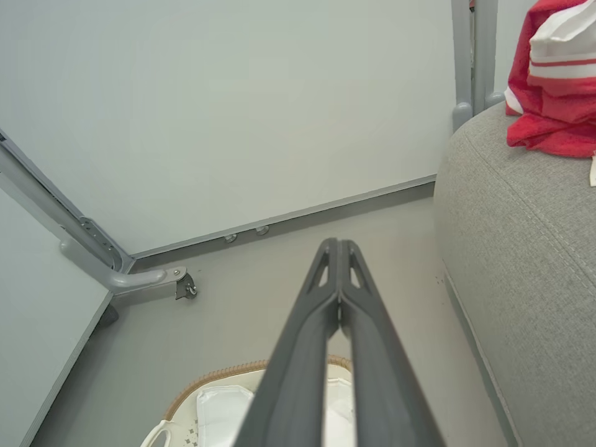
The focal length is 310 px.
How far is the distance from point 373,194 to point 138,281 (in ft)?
1.97

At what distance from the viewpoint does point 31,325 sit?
0.60 m

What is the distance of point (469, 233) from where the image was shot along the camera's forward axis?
29.9 cm

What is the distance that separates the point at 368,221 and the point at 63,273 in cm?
68.0

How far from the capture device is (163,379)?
62.7 cm

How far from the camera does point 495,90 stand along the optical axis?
544mm

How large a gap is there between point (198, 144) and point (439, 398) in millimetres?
634

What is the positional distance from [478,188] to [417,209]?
0.42m

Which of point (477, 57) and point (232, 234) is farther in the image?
point (232, 234)

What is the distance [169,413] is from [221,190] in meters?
0.46

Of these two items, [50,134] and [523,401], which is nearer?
[523,401]

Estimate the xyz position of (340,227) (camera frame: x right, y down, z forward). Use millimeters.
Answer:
(108, 11, 757)

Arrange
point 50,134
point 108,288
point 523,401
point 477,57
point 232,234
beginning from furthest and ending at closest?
point 232,234 > point 108,288 > point 50,134 > point 477,57 > point 523,401

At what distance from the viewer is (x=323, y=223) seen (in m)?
0.79

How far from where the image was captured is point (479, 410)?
1.249 ft

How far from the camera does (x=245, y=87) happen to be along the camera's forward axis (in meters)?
0.58

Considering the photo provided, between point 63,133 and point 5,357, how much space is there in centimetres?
43.2

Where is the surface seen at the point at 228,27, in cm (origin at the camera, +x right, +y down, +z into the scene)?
(-11.6, -33.3, 52.0)

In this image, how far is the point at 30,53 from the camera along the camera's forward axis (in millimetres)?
556

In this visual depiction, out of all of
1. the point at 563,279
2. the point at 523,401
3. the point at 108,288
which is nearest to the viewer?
the point at 563,279

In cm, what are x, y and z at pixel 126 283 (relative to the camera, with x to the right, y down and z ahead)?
(-40.3, 14.3, 75.6)

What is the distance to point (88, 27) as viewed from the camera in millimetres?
526

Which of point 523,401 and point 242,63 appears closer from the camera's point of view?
point 523,401
